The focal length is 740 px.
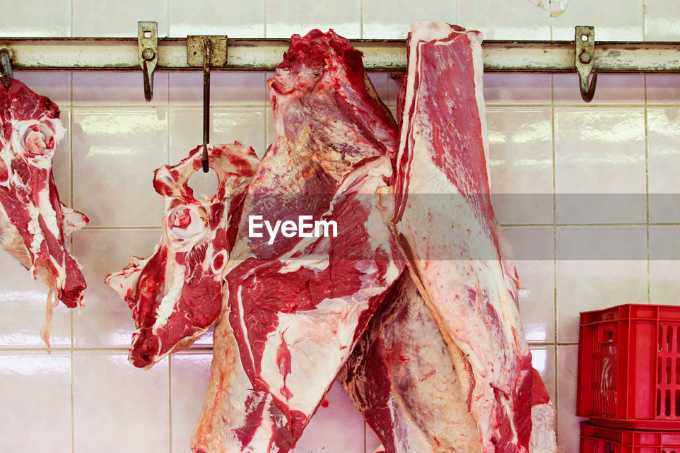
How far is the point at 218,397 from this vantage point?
7.51 ft

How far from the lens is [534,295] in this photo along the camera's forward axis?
2.78 metres

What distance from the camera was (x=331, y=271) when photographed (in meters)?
2.11

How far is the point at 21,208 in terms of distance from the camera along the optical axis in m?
2.43

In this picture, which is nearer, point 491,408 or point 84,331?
point 491,408

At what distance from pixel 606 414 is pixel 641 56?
123cm

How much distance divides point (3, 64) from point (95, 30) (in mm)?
441

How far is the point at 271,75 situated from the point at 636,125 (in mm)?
1407

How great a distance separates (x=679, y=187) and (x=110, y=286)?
213 cm

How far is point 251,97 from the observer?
9.08 feet

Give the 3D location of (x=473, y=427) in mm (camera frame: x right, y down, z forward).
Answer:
(402, 605, 2233)

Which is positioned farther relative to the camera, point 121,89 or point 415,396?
point 121,89

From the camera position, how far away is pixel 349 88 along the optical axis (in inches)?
90.7

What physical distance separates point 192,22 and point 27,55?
1.98ft

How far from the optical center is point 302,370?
206cm

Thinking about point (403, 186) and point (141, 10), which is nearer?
point (403, 186)

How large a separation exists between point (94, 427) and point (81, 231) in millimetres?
717

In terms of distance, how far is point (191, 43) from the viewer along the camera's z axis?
2.47 meters

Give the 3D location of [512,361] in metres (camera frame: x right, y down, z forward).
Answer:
(0.49, 0.38, 2.08)

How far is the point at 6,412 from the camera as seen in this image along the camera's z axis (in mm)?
2753

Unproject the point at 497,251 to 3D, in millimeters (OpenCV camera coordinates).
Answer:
(452, 73, 2126)
